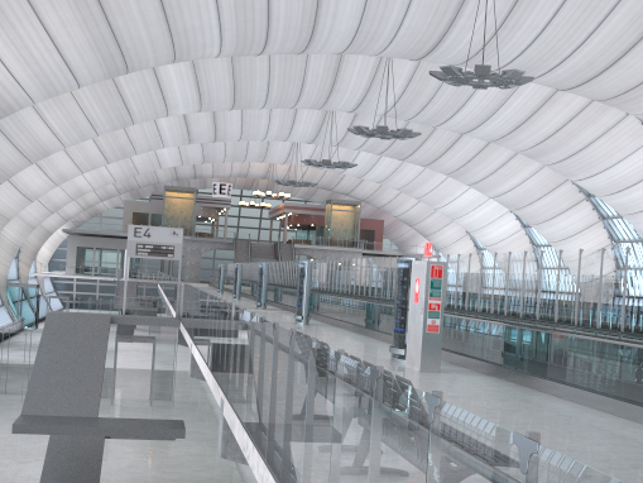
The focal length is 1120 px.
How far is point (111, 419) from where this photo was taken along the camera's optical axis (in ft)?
84.8

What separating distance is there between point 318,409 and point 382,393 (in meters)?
1.65

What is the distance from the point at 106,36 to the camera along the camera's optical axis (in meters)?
45.3

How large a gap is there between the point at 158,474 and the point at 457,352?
56.2ft

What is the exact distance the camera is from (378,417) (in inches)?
180

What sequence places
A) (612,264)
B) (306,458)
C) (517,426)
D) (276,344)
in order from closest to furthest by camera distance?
(306,458)
(276,344)
(517,426)
(612,264)

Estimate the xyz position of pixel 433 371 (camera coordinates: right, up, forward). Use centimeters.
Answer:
(184, -212, 1816)

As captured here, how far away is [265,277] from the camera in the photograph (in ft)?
150

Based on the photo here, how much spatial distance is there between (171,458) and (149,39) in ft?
58.0

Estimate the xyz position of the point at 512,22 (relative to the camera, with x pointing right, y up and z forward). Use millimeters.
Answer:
(8061, 9254, 47116)

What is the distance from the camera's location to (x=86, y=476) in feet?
95.0

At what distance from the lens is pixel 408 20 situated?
47.4 meters

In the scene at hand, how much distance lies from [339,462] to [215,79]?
59.4 metres

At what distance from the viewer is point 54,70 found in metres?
46.3

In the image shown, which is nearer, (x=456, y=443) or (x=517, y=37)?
(x=456, y=443)

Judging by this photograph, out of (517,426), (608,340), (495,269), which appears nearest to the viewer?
(517,426)

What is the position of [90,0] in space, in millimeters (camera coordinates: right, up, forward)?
(-8596, 8992, 43214)

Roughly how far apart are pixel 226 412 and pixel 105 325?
61.0ft

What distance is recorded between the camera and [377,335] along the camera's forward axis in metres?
27.5

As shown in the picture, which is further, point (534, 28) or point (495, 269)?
point (534, 28)

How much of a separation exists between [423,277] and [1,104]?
1296 inches

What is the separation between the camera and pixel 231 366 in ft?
40.6

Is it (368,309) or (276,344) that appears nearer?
(276,344)
